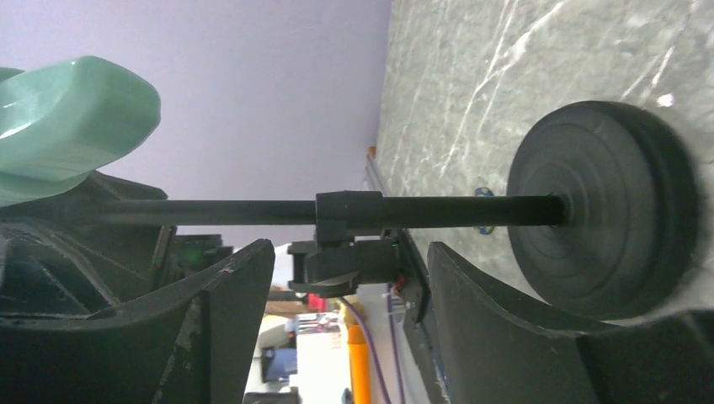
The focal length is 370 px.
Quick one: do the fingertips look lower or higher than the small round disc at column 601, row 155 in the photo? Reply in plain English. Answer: The fingertips are lower in the photo.
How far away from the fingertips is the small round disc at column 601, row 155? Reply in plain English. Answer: It's 13.4 cm.
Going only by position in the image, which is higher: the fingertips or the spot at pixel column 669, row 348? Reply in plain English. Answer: In the image, the fingertips appear higher than the spot at pixel column 669, row 348.
